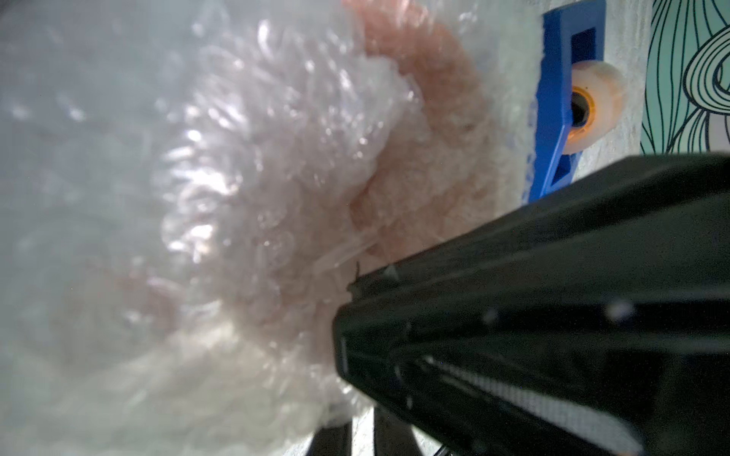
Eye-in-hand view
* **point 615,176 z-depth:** 57 mm
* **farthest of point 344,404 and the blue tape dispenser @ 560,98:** the blue tape dispenser @ 560,98
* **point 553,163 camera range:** 176 mm
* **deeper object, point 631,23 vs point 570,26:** point 631,23
